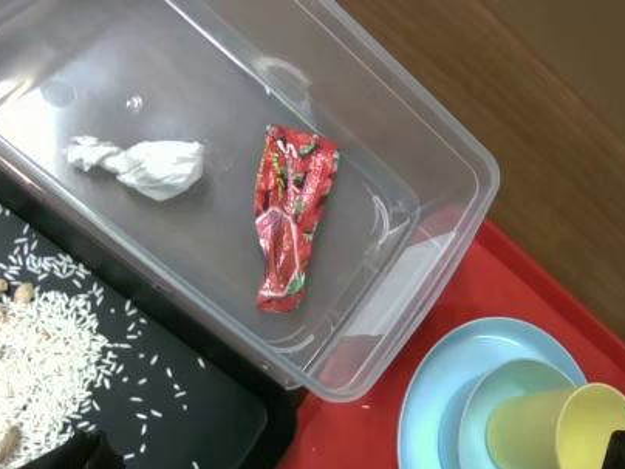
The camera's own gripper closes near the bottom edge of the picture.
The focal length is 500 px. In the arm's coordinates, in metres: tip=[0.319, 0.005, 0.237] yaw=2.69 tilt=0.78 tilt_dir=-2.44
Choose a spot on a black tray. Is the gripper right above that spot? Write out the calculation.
Black tray: pixel (229, 434)
Where the gripper would land: (214, 418)
Error right in the picture: about 0.010 m
Error up in the picture: about -0.010 m
Picture right, in the arm's axes = (cos(yaw), sin(yaw)) = (cos(2.69), sin(2.69)) = (-0.900, 0.436)
Picture up, in the arm's axes = (-sin(yaw), cos(yaw)) = (-0.436, -0.900)
Move = error right * picture right + error up * picture up = 0.010 * (-0.900, 0.436) + (-0.010) * (-0.436, -0.900) = (-0.005, 0.013) m
Goal = tip + move = (0.319, 0.005) + (-0.005, 0.013) = (0.314, 0.018) m
Distance to move = sqrt((-0.005)^2 + 0.013^2) = 0.014 m
Lined up (within 0.02 m)? 0.014 < 0.02, so yes
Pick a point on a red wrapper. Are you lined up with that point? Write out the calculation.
Red wrapper: pixel (297, 167)
Where the gripper would land: (214, 418)
Error right in the picture: about 0.042 m
Error up in the picture: about 0.173 m
Picture right, in the arm's axes = (cos(yaw), sin(yaw)) = (cos(2.69), sin(2.69)) = (-0.900, 0.436)
Picture up, in the arm's axes = (-sin(yaw), cos(yaw)) = (-0.436, -0.900)
Move = error right * picture right + error up * picture up = 0.042 * (-0.900, 0.436) + 0.173 * (-0.436, -0.900) = (-0.113, -0.137) m
Goal = tip + move = (0.319, 0.005) + (-0.113, -0.137) = (0.206, -0.132) m
Distance to move = sqrt((-0.113)^2 + (-0.137)^2) = 0.178 m
Lined up (within 0.02 m)? 0.178 >= 0.02, so no
